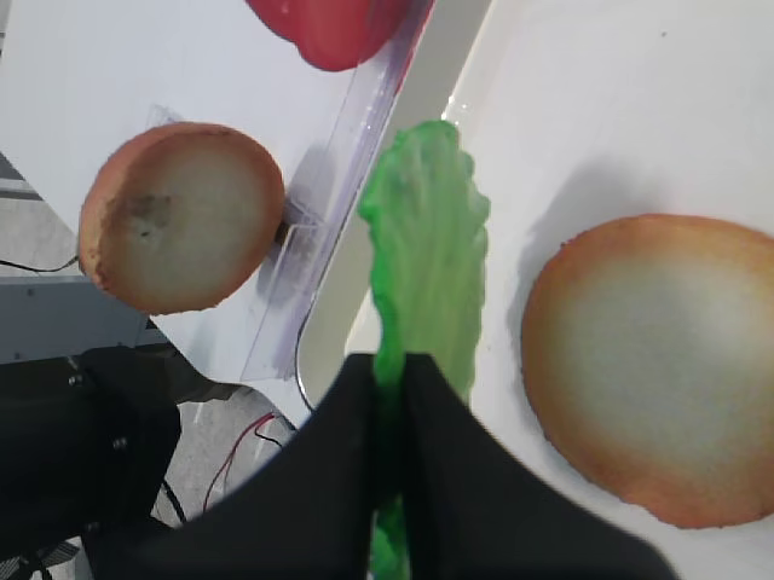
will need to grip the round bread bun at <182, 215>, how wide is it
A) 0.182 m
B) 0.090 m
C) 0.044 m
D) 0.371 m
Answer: B
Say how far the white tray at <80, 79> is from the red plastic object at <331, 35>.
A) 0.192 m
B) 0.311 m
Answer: B
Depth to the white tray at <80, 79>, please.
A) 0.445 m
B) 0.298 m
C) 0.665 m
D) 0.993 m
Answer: A
